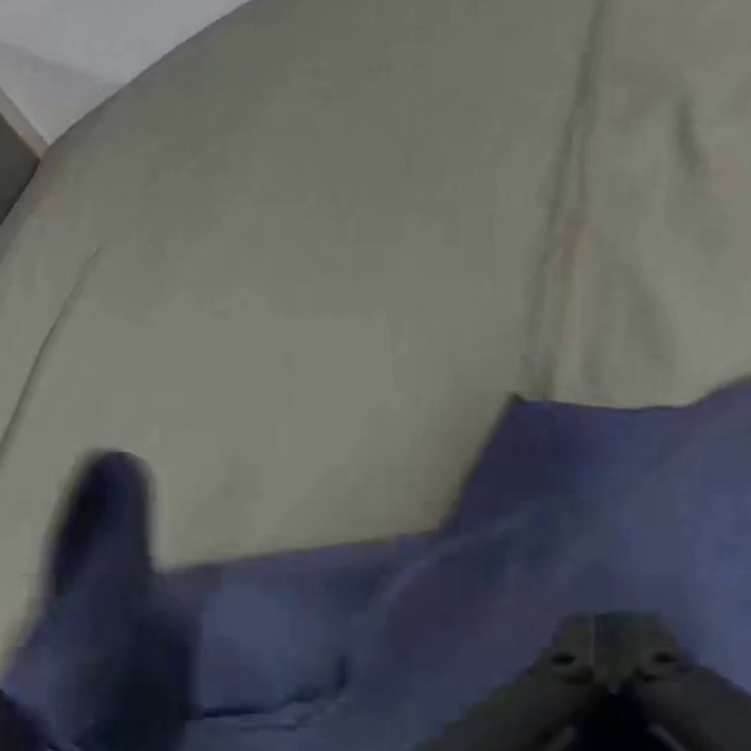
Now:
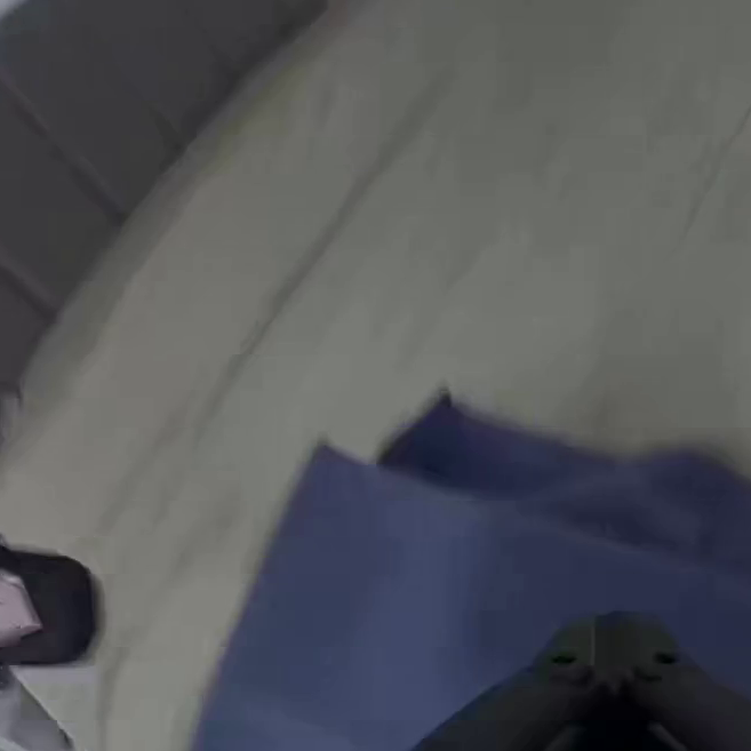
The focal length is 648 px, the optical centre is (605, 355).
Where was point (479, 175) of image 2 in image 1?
[120, 333]
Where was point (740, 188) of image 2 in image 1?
[275, 302]
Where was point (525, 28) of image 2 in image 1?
[164, 182]
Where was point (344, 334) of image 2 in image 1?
[43, 489]
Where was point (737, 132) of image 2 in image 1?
[282, 252]
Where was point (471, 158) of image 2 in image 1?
[116, 318]
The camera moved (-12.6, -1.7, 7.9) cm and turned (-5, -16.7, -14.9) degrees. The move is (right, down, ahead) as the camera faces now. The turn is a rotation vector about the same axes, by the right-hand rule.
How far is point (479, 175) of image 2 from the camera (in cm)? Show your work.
In image 1: (120, 333)
Lens distortion: too large to triangulate
Depth ≈ 37.1 cm
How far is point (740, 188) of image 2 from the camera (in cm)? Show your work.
In image 1: (275, 302)
Lens distortion: too large to triangulate
Depth ≈ 28.5 cm
